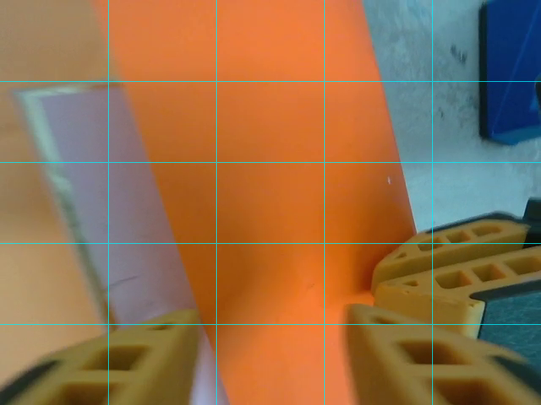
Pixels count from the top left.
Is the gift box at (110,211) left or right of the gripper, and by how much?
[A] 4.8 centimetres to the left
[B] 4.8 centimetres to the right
A
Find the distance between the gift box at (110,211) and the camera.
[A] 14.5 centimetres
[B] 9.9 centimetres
B
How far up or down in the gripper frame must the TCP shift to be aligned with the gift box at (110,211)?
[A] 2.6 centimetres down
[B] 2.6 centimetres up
B
